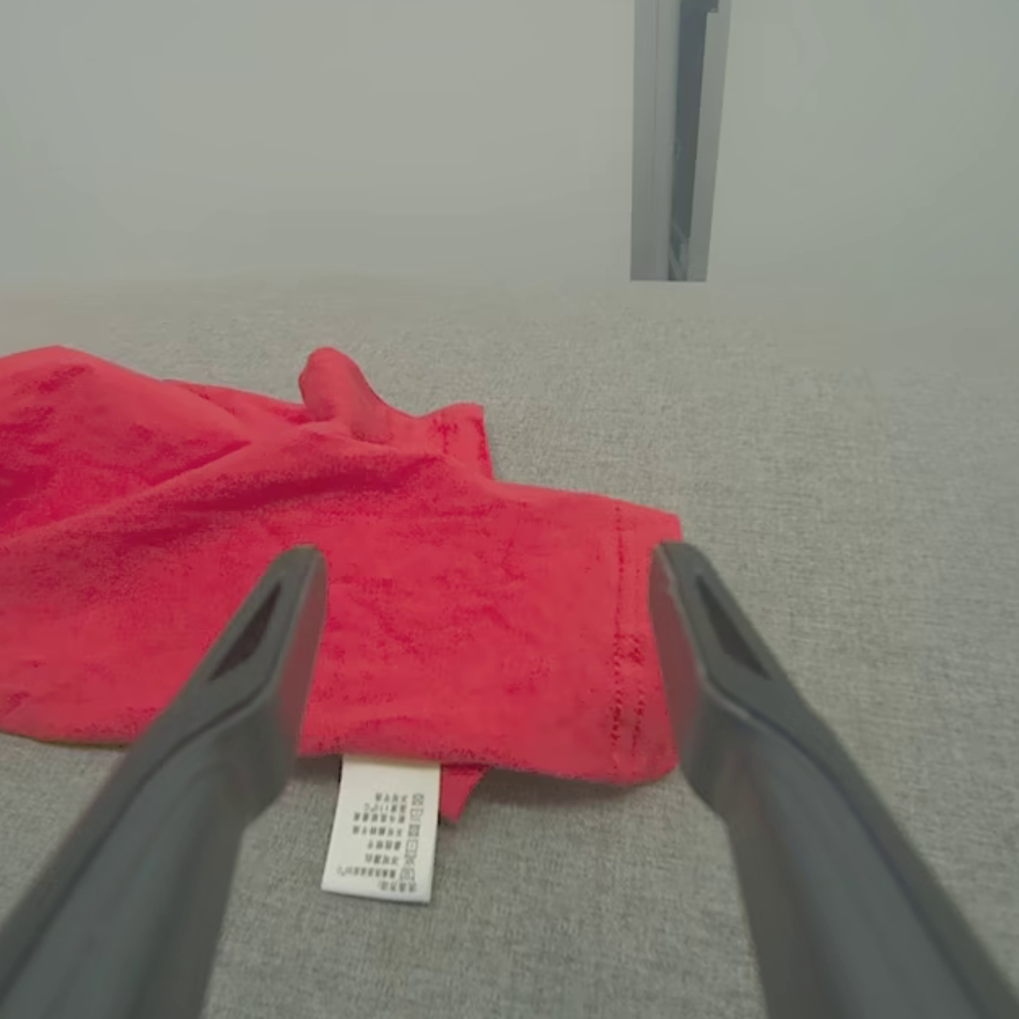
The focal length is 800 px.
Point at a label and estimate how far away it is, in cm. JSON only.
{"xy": [381, 827], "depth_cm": 17.3}
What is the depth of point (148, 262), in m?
0.90
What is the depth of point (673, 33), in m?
0.63
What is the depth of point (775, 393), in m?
0.31
